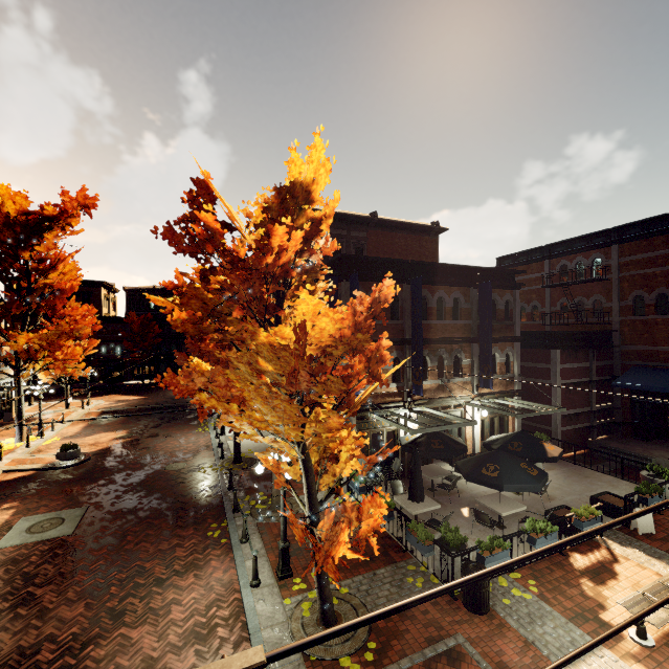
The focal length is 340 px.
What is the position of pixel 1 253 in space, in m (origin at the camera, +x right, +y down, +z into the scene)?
(-19.06, -4.63, 19.16)

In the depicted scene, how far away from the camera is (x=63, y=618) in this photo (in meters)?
7.95

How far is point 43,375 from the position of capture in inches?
1174

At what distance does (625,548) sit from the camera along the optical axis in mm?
10063

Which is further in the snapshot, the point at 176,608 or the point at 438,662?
the point at 176,608

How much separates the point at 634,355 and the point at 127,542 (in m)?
25.3

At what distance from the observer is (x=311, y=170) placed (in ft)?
22.0

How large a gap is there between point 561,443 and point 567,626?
496 inches

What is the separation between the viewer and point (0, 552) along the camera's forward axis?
10.4 m

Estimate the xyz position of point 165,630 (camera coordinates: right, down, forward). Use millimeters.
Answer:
(-3815, 6702, 7576)

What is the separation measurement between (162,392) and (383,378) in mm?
41105

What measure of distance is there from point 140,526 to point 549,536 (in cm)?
1305

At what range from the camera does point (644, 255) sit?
18.2 metres

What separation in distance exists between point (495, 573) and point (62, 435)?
29810mm

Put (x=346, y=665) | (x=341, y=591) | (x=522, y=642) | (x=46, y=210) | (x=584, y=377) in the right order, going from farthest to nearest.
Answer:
1. (x=46, y=210)
2. (x=584, y=377)
3. (x=341, y=591)
4. (x=522, y=642)
5. (x=346, y=665)

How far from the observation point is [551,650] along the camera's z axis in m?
6.84

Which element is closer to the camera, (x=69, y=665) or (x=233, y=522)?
(x=69, y=665)

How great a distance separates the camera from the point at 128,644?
725 centimetres

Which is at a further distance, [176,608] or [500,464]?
[500,464]

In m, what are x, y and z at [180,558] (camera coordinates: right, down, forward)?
(-4.62, 6.71, 10.04)

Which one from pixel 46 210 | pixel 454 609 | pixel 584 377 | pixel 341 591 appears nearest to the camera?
pixel 454 609

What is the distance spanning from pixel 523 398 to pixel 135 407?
1282 inches

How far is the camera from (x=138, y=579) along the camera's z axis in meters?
9.19
